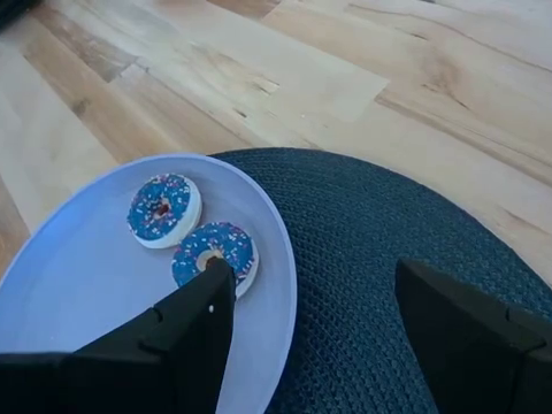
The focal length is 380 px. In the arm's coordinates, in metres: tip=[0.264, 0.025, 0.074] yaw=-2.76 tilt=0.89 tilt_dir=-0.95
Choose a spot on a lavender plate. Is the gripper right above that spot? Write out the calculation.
Lavender plate: pixel (84, 281)
Where the gripper would land: (352, 329)
Error right in the picture: about -0.168 m
Error up in the picture: about 0.037 m
Picture right, in the arm's axes = (cos(yaw), sin(yaw)) = (cos(-2.76), sin(-2.76)) = (-0.928, -0.372)
Picture up, in the arm's axes = (-sin(yaw), cos(yaw)) = (0.372, -0.928)
Move = error right * picture right + error up * picture up = -0.168 * (-0.928, -0.372) + 0.037 * (0.372, -0.928) = (0.170, 0.028) m
Target = tip + move = (0.264, 0.025) + (0.170, 0.028) = (0.434, 0.053) m
Distance to move = sqrt(0.170^2 + 0.028^2) = 0.172 m
Lined up (within 0.02 m)? 0.172 >= 0.02, so no
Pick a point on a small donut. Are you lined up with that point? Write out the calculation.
Small donut: pixel (166, 211)
Where the gripper would land: (352, 329)
Error right in the picture: about -0.104 m
Error up in the picture: about 0.071 m
Picture right, in the arm's axes = (cos(yaw), sin(yaw)) = (cos(-2.76), sin(-2.76)) = (-0.928, -0.372)
Picture up, in the arm's axes = (-sin(yaw), cos(yaw)) = (0.372, -0.928)
Move = error right * picture right + error up * picture up = -0.104 * (-0.928, -0.372) + 0.071 * (0.372, -0.928) = (0.123, -0.027) m
Target = tip + move = (0.264, 0.025) + (0.123, -0.027) = (0.387, -0.002) m
Distance to move = sqrt(0.123^2 + (-0.027)^2) = 0.126 m
Lined up (within 0.02 m)? 0.126 >= 0.02, so no
